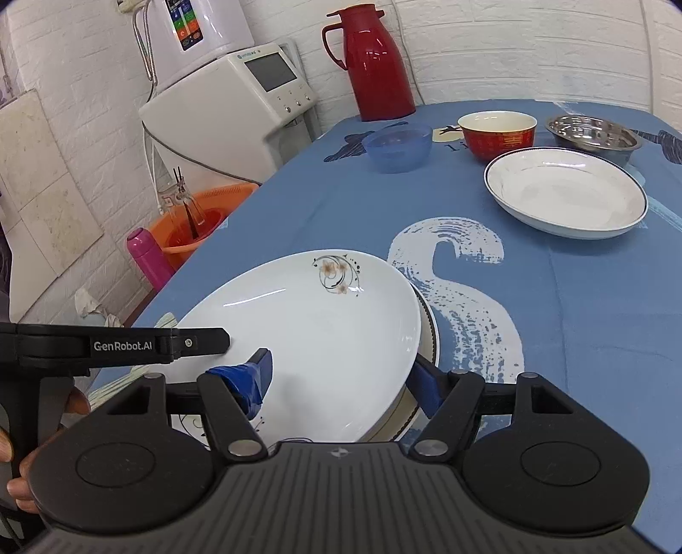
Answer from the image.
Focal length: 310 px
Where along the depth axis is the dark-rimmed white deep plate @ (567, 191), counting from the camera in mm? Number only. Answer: 270
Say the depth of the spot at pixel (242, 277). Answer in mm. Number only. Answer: 208
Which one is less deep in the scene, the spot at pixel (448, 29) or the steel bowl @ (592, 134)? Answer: steel bowl @ (592, 134)
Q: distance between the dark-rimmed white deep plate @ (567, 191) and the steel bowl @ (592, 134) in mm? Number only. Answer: 166
